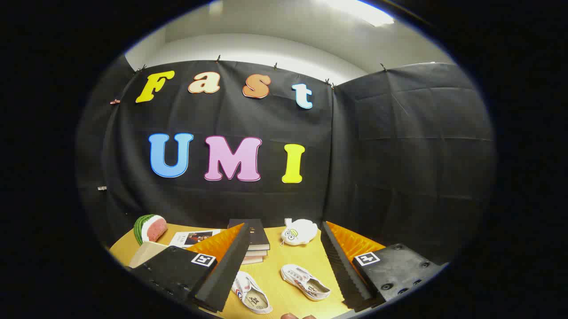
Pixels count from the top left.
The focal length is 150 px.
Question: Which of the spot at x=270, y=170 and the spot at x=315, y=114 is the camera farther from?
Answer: spot at x=315, y=114

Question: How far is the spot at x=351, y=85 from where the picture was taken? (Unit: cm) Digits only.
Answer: 100.6

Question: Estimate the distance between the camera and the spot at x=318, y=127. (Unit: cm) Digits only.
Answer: 114.7

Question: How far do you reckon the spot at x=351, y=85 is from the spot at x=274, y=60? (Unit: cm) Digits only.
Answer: 77.1

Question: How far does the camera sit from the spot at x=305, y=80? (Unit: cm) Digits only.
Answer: 110.6

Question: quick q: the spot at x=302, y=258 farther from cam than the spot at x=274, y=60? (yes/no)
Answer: No.

